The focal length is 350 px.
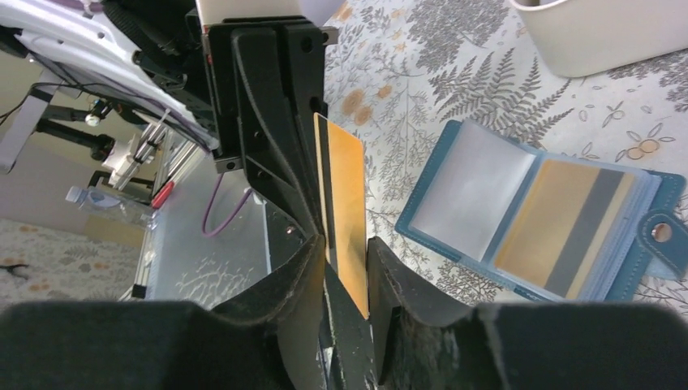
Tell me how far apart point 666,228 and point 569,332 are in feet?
0.634

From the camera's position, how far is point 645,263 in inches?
7.65

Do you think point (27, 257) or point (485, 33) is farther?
point (27, 257)

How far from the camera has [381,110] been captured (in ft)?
1.376

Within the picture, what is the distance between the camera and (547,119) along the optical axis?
0.273m

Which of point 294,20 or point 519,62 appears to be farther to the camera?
point 519,62

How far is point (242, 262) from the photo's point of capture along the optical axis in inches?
19.32

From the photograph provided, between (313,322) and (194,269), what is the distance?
1.850ft

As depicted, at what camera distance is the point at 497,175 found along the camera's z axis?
259mm

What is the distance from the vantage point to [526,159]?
25.9 cm

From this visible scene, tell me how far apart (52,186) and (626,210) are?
3.221 metres

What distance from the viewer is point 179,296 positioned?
0.588 m

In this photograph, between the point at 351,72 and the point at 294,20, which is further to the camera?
the point at 351,72

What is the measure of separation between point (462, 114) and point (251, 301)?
30.5 centimetres

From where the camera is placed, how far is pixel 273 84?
0.625ft

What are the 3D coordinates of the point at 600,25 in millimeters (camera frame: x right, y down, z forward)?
(160, -109, 218)

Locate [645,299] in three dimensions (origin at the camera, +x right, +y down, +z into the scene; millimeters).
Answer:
(165, 56, 192)
